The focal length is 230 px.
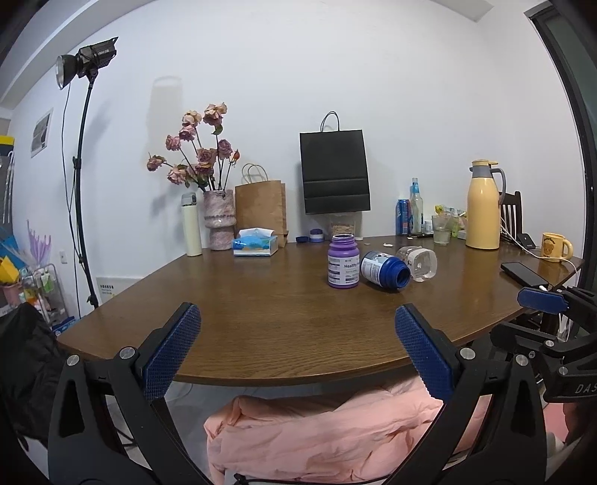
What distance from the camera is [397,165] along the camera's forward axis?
3.065 ft

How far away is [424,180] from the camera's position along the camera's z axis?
0.950 metres

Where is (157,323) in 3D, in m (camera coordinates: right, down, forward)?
(-0.221, 0.137, 0.297)

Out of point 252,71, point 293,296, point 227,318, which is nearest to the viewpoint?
point 227,318

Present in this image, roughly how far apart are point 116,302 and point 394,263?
1.819ft

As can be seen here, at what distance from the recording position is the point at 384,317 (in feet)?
0.986

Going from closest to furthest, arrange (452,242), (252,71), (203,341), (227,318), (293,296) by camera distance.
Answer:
1. (203,341)
2. (227,318)
3. (293,296)
4. (452,242)
5. (252,71)

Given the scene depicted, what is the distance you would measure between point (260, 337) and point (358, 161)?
72.3 centimetres

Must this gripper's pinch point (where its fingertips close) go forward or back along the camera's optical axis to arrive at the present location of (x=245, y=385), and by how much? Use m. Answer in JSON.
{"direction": "forward", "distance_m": 0.067}

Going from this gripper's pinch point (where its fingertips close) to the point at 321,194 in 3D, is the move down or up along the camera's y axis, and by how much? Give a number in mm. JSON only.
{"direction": "up", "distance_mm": 194}

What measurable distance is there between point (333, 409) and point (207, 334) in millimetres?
206

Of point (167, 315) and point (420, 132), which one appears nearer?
point (167, 315)

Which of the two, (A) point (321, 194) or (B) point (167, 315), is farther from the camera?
(A) point (321, 194)

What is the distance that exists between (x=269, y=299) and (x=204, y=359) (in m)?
0.186

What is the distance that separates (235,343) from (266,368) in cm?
6.5

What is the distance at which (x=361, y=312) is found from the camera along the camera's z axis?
1.072 feet

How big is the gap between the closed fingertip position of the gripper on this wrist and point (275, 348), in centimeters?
15.8

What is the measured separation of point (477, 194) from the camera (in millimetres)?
584

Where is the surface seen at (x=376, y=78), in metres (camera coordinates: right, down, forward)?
(0.383, -0.768, 0.864)

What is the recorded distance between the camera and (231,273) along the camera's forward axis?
0.561m

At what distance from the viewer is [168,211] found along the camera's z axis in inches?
36.37

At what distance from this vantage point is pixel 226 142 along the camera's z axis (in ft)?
2.411

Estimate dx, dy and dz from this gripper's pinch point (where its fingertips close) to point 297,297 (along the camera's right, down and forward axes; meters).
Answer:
(0.001, 0.072, 0.268)

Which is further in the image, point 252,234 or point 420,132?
point 420,132

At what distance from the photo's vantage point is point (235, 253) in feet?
2.428

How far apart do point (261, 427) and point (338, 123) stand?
40.40 inches

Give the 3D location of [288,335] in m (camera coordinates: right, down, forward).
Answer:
(-0.011, 0.127, 0.279)
